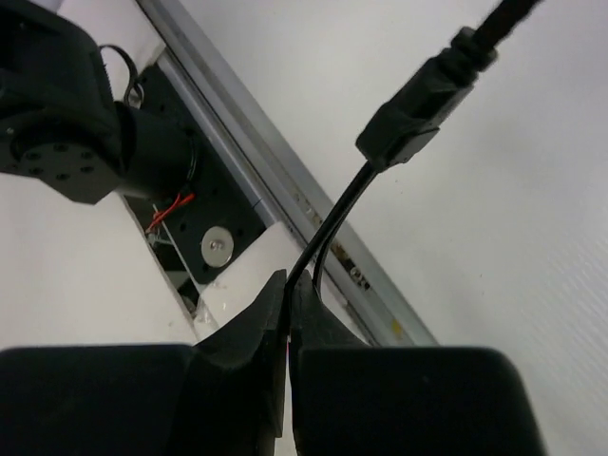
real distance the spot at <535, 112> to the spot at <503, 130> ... 16mm
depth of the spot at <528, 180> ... 183mm
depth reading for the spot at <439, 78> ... 82mm
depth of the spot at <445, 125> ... 205mm
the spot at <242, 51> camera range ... 285mm
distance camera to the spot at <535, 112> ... 184mm
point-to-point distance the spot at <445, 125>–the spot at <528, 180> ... 52mm
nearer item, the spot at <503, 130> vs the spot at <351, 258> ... the spot at <503, 130>
